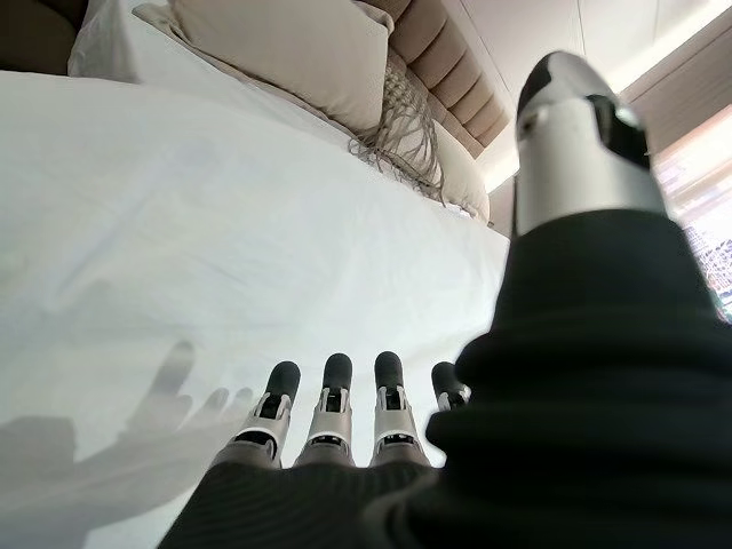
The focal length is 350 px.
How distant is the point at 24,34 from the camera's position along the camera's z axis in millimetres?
644

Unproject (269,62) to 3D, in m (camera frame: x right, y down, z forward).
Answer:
(-0.215, -0.479, 0.794)

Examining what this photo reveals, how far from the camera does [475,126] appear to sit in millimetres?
2030

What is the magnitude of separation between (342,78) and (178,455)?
38.47 inches

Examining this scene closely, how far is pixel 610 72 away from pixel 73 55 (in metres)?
2.932

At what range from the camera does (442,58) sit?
4.944 feet

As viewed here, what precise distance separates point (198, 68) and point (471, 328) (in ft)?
2.223

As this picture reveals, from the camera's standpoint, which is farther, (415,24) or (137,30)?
(415,24)

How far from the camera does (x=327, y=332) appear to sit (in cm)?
37.7

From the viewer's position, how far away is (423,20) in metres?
1.314

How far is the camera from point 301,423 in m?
0.306

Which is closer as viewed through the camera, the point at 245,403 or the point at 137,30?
the point at 245,403

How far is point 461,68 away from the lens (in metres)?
1.601

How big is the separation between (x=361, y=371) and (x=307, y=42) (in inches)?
32.71

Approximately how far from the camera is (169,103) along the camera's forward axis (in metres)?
0.408

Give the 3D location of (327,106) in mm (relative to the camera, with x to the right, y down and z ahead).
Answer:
(-103, -467, 972)

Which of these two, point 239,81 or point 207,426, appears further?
point 239,81

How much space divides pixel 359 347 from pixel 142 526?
22.7cm

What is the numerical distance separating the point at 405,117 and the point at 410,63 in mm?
422

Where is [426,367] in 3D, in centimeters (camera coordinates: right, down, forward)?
(7.5, 11.1, 43.3)

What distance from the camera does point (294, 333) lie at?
360 millimetres

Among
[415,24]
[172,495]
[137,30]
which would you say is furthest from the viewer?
[415,24]

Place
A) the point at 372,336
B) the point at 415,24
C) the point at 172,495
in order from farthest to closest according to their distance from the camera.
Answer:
1. the point at 415,24
2. the point at 372,336
3. the point at 172,495
